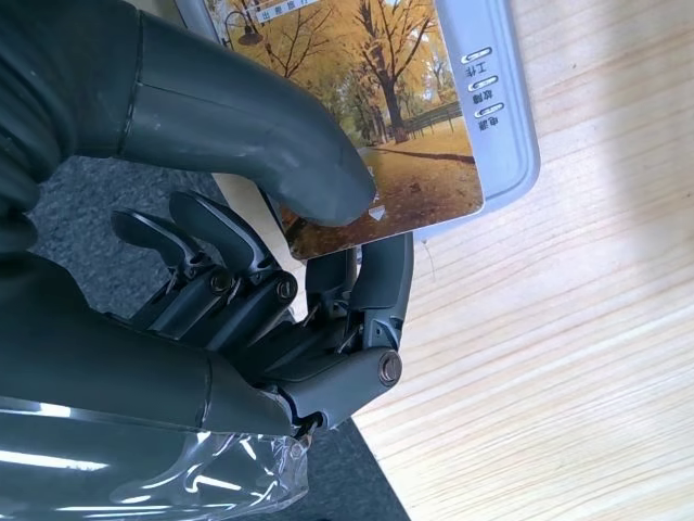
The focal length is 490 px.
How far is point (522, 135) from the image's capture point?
197 mm

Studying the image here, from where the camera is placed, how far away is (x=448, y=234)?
0.230m

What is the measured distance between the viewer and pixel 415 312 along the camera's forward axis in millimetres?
247

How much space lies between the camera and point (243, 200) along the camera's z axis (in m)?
0.215

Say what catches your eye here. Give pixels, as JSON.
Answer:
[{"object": "card", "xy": [376, 118]}, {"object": "grey reader", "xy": [492, 98]}]
